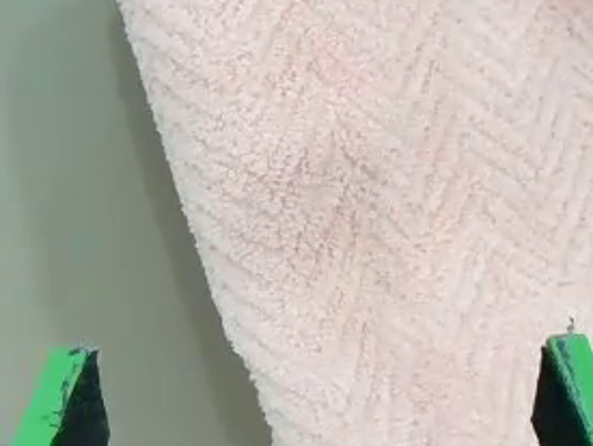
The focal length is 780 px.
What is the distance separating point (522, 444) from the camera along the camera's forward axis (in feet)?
0.829

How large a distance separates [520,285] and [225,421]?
0.120 meters

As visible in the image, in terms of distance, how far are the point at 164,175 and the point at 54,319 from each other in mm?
67

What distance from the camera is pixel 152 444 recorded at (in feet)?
0.931

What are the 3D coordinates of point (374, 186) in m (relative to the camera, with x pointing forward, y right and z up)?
(0.243, 0.024, 0.011)

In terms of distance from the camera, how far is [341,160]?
0.240 metres

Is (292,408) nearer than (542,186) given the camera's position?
Yes

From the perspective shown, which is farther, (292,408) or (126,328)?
(126,328)

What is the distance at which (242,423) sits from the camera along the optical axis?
0.956 feet

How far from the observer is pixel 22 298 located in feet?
0.899

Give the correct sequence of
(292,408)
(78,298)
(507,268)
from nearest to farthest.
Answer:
(292,408) < (507,268) < (78,298)

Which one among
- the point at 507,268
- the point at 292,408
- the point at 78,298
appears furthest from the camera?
the point at 78,298

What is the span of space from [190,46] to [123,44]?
66 millimetres

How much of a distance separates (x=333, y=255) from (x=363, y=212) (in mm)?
17

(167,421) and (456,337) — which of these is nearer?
(456,337)

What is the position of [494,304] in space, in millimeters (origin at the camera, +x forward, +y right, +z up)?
(254, 66, -28)

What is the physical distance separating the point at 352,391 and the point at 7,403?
0.426 feet

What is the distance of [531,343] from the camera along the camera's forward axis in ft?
0.840

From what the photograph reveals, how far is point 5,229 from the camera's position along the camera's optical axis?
0.273 m

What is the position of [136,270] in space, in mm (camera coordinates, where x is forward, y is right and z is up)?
(284, -59, -18)

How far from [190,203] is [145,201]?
5.3 cm

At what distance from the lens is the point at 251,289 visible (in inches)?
9.08

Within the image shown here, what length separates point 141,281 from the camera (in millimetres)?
284
